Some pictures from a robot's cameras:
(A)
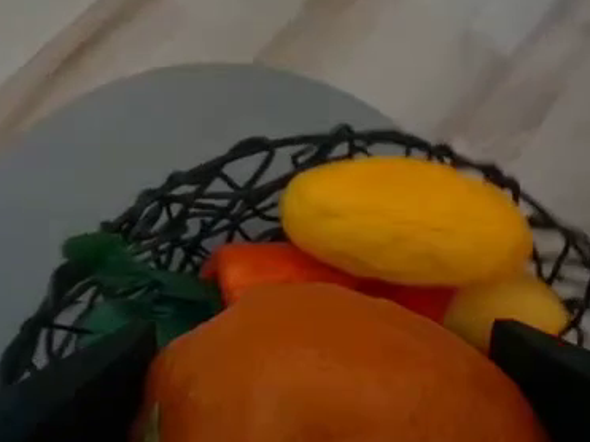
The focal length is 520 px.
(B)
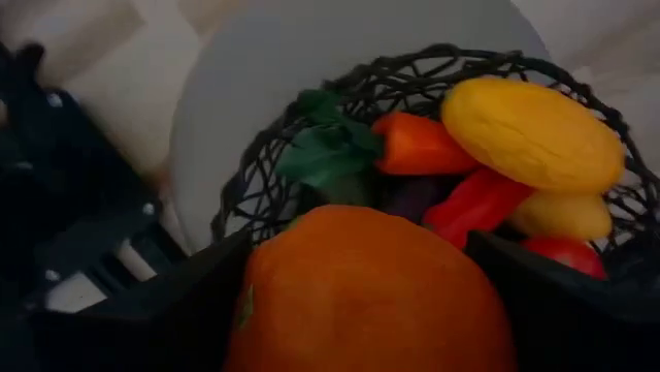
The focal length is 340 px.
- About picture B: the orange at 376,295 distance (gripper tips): 3.9 cm
